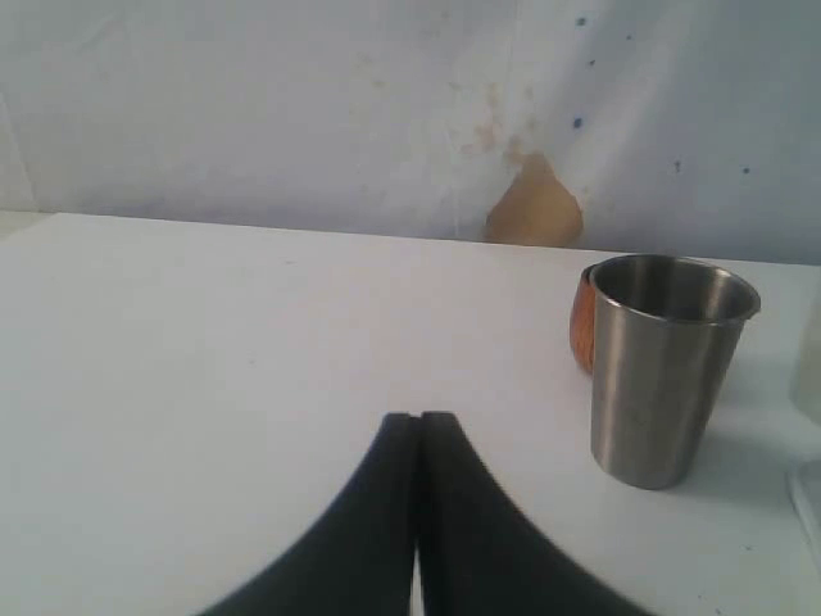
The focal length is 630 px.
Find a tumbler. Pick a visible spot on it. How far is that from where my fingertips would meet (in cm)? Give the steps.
Where the fingertips would meet: at (417, 448), depth ≈ 12.0 cm
Tumbler: at (661, 371), depth ≈ 32.6 cm
Ahead = object depth - fingertip depth = 32.6 - 12.0 = 20.6 cm
Right of the fingertips ≈ 12.8 cm
Down from the fingertips ≈ 1.5 cm
Total distance = √(ahead² + right² + down²) = √(20.6² + 12.8² + 1.5²) = 24.3 cm
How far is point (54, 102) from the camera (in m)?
0.743
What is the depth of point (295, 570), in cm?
6.7
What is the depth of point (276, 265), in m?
0.648
